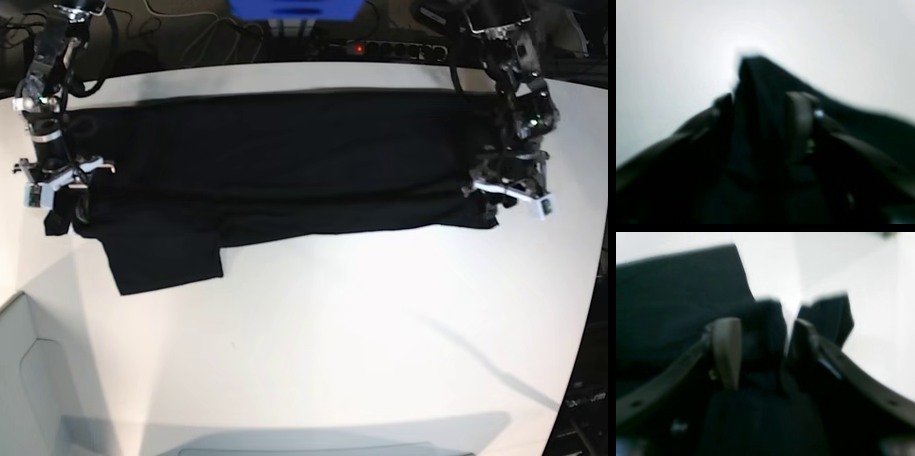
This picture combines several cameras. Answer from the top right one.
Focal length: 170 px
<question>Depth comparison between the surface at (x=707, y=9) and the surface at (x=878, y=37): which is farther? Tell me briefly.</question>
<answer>I think the surface at (x=878, y=37).</answer>
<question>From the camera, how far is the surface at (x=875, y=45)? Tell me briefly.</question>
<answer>Close to 19.8 cm.</answer>
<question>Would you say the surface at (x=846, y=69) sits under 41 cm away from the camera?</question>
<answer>yes</answer>
